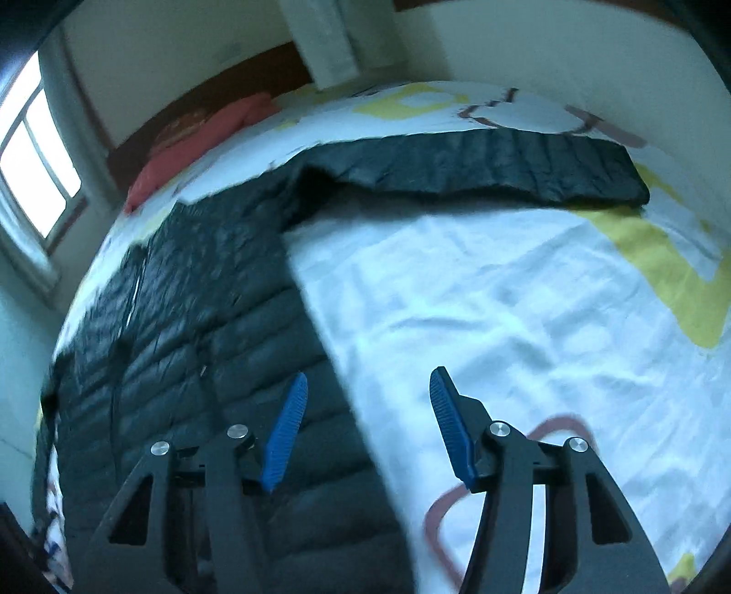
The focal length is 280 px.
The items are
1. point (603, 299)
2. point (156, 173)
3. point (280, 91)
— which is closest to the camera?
point (603, 299)

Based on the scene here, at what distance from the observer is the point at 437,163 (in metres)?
0.216

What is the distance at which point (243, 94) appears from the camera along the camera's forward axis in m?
1.130

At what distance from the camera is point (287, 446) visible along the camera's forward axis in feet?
0.273

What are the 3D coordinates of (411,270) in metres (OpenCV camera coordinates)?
(0.030, -0.025, 0.193)

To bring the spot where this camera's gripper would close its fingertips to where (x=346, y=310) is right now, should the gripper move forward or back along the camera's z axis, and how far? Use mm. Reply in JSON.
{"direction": "forward", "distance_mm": 60}

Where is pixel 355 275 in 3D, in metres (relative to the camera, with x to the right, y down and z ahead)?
(-0.010, -0.022, 0.207)

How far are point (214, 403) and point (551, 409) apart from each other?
0.653 ft

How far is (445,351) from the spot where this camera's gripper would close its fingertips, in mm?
49

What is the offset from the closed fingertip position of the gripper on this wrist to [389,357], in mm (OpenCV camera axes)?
(11, -7, 30)

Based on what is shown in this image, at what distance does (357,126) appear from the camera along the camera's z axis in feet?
1.460

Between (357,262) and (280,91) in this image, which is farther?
(280,91)

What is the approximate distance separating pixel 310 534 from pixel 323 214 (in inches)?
10.38

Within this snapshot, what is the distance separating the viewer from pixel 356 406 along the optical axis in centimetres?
14.7

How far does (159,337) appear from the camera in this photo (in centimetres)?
20.8

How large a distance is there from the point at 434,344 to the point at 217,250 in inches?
9.30

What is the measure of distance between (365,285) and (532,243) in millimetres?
128

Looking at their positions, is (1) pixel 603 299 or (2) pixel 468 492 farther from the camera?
(1) pixel 603 299

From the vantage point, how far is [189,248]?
0.962 ft

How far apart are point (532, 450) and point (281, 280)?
0.604 ft

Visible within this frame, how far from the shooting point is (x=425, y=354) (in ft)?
0.506

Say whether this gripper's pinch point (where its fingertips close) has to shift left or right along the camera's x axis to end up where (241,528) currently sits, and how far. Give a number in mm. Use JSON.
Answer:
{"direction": "left", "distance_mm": 28}

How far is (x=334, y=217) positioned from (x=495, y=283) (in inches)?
6.44

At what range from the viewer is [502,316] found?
154 mm

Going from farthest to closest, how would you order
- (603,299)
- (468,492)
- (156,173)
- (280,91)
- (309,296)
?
(280,91)
(156,173)
(309,296)
(603,299)
(468,492)

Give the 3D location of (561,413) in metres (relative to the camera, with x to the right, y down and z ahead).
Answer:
(0.100, 0.055, 0.112)
